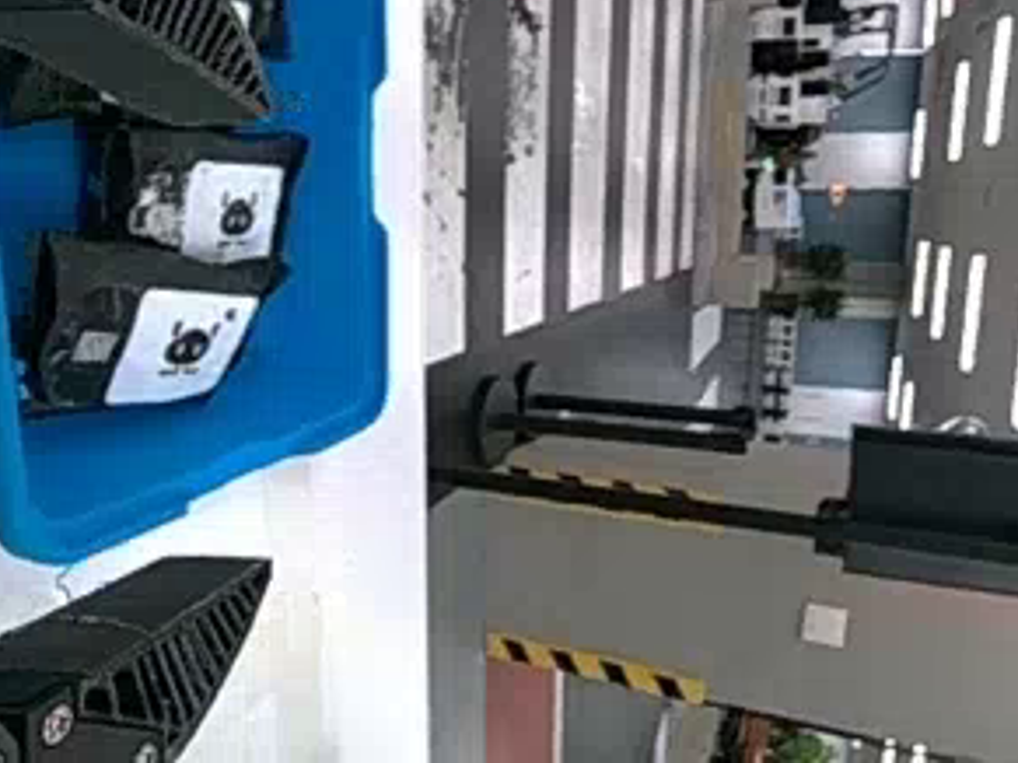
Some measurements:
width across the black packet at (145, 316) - 9.8 cm
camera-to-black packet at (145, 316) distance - 32.4 cm
